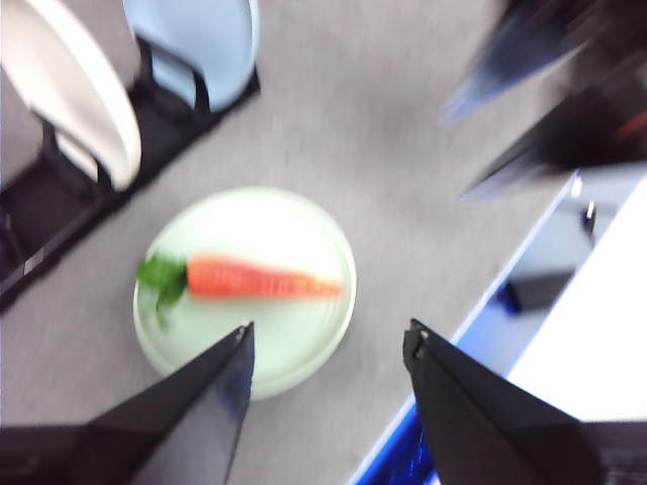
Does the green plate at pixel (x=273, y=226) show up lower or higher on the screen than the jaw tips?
Higher.
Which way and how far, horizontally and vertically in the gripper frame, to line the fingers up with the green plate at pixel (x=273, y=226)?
6.0 cm to the left, 7.9 cm down.
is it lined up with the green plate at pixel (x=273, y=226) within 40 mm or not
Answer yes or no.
No.
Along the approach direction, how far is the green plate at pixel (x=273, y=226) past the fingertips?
33.8 cm.
